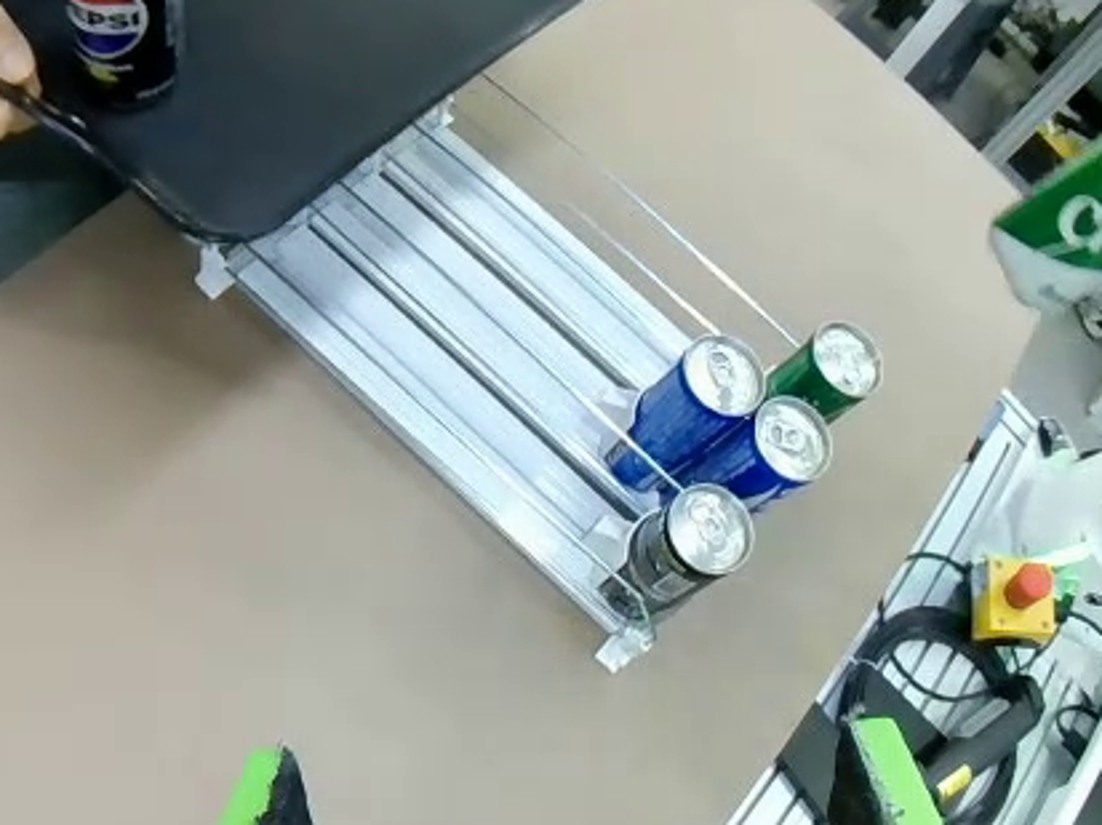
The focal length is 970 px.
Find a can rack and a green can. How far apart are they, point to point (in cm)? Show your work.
Can rack: pixel (430, 284), depth ≈ 66.3 cm
Green can: pixel (833, 372), depth ≈ 55.9 cm
Difference across the image ≈ 26.0 cm
Depth difference = 66.3 - 55.9 = 10.4 cm
Distance = sqrt(difference across the image^2 + depth difference^2) = sqrt(26.0^2 + 10.4^2) = 28.0 cm
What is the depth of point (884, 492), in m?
0.718
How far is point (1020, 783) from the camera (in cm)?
83.6
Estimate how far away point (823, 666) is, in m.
0.655
